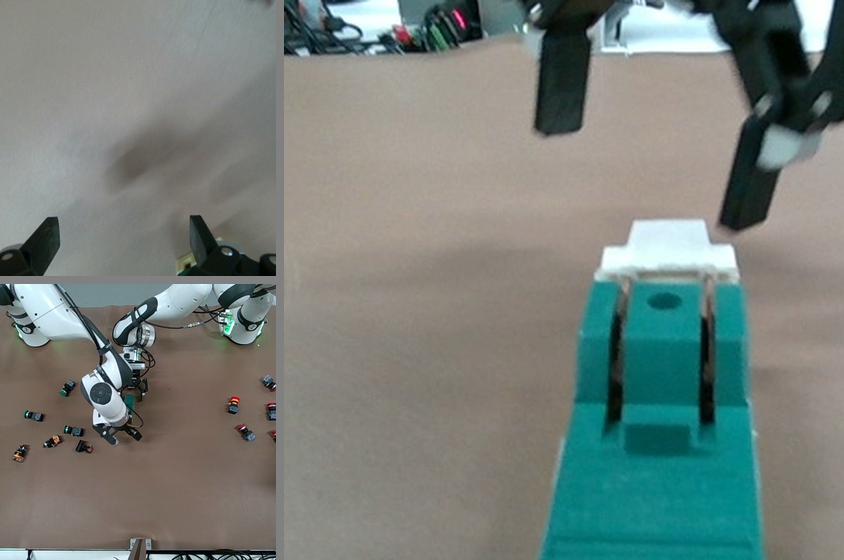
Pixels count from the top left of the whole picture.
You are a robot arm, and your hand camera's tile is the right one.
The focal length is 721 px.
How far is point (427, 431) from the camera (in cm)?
21.2
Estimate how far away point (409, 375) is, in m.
0.236
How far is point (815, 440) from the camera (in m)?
0.209
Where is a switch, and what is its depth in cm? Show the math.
Position in the image: (653, 520)
Endpoints: (554, 492), (759, 492)
Size in the image = 759 − 554 = 205 px
True size ≈ 4.3 cm
Depth = focal length × true size ÷ size in the image = 721 × 4.3 ÷ 205 = 15.1 cm
